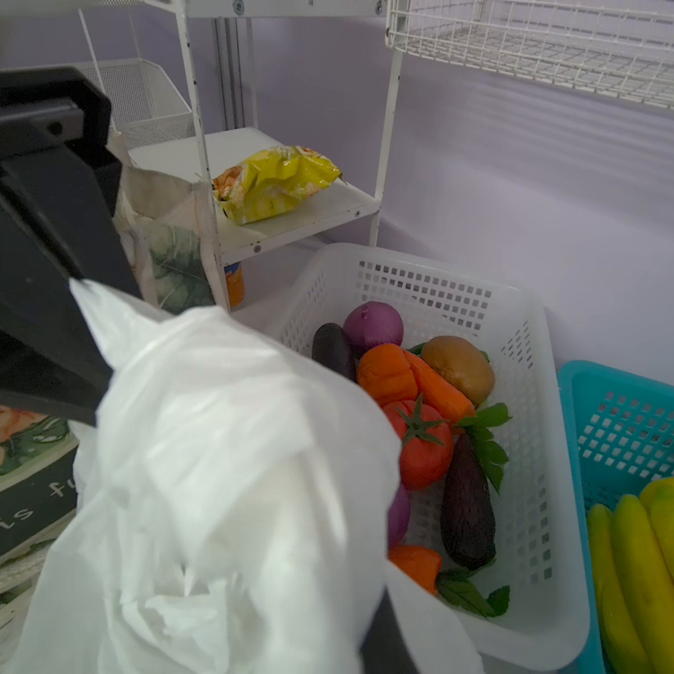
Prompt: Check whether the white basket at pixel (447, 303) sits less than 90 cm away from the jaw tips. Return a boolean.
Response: true

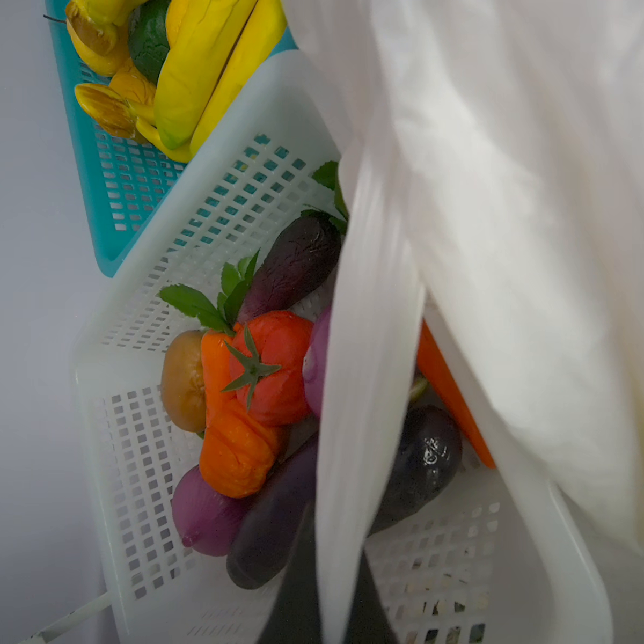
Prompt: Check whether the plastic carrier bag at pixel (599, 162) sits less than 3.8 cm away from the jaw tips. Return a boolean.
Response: false

